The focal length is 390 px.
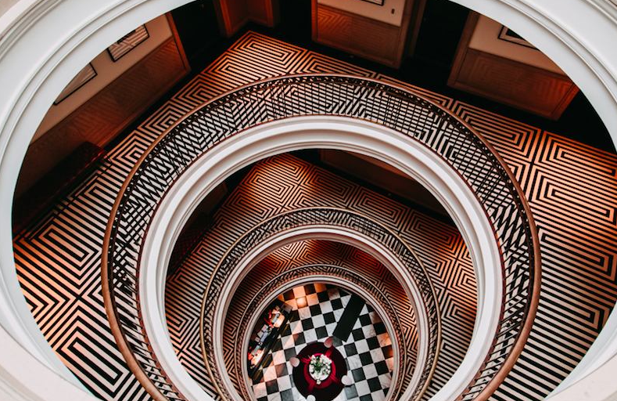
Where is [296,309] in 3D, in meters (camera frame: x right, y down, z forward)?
(-0.35, 3.26, 11.68)

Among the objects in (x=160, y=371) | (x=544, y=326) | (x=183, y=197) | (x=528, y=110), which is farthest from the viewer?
(x=528, y=110)

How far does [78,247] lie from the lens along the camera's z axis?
21.5ft

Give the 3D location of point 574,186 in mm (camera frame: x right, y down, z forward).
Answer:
(4827, -263, 7070)

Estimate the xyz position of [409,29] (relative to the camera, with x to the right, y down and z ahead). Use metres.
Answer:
(2.25, -3.81, 8.65)

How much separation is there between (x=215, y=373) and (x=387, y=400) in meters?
4.34

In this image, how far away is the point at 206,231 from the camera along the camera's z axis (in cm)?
944

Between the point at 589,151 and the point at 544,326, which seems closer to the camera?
the point at 544,326

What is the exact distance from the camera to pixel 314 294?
12.0 metres

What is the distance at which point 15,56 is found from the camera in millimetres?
4122

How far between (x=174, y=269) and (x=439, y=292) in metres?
5.84

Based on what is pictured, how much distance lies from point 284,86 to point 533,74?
16.0 feet

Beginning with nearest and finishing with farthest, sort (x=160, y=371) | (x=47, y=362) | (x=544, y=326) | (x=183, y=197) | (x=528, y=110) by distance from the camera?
(x=47, y=362)
(x=160, y=371)
(x=544, y=326)
(x=183, y=197)
(x=528, y=110)

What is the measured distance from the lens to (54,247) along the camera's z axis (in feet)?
21.4

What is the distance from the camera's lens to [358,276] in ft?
36.5

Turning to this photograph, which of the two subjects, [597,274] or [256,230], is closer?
[597,274]

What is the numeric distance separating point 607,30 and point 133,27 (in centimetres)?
587

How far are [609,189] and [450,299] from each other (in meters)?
3.58

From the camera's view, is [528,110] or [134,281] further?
[528,110]

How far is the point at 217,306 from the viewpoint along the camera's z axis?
27.7 ft

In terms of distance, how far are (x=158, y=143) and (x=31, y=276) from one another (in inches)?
116

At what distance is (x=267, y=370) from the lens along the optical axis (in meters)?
10.7

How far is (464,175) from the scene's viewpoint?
625 centimetres
